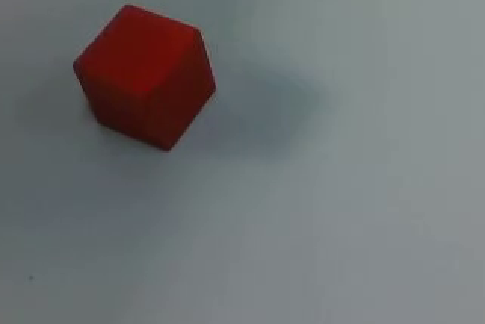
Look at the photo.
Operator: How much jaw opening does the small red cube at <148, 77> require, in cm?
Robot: It measures about 6.9cm.
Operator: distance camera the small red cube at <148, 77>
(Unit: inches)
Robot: That's 18.4in.
